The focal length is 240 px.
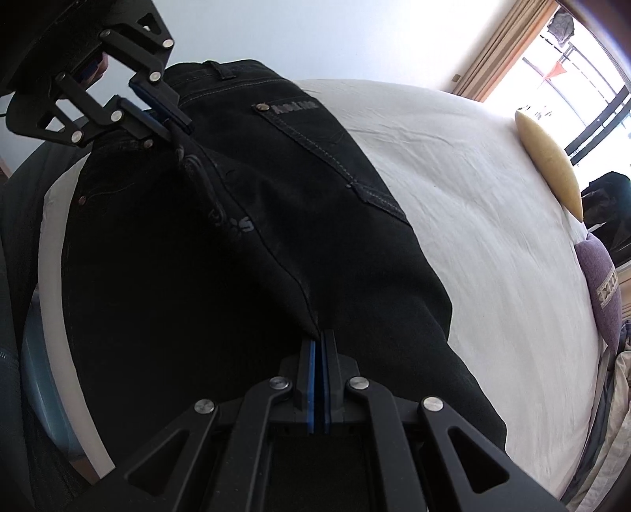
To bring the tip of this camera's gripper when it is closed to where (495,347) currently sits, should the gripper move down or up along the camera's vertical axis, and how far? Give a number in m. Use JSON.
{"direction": "down", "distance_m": 0.043}

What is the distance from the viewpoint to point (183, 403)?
0.11 metres

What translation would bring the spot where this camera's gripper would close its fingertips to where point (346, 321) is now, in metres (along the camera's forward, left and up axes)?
(0.008, -0.017, 0.007)

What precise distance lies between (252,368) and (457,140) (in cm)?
40.6

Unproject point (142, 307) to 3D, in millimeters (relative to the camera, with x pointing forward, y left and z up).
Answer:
(128, 113, -23)

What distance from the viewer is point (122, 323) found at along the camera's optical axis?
12.1 centimetres

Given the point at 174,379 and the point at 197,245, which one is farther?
the point at 197,245

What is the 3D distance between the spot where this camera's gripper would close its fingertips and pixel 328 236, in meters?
0.06

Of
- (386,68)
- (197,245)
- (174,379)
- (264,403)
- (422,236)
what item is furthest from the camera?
(386,68)

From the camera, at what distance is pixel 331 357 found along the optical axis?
0.10 m

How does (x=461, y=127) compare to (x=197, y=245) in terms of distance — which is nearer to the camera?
(x=197, y=245)

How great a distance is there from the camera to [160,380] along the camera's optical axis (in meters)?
0.12

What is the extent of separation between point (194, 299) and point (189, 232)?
47 mm

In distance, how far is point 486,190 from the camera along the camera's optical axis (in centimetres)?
27.0

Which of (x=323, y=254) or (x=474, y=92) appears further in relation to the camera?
(x=474, y=92)

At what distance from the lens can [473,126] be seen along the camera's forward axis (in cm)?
34.4

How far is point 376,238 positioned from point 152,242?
0.16 metres

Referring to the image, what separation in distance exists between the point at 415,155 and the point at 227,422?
29.5cm

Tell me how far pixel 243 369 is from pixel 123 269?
0.11m

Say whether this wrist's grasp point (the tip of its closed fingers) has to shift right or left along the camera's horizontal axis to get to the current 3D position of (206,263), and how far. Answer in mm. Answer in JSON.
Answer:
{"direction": "left", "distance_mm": 71}

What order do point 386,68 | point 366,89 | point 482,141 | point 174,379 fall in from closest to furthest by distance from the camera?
point 174,379, point 366,89, point 482,141, point 386,68

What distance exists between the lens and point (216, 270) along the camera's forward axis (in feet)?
0.47

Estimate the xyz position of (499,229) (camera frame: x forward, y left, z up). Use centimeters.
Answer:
(25.0, -24.3, 5.5)

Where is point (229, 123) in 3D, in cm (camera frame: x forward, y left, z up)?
(17.5, 7.5, 13.0)

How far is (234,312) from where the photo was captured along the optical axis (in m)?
0.14

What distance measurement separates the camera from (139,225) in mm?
144

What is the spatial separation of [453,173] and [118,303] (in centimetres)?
36.8
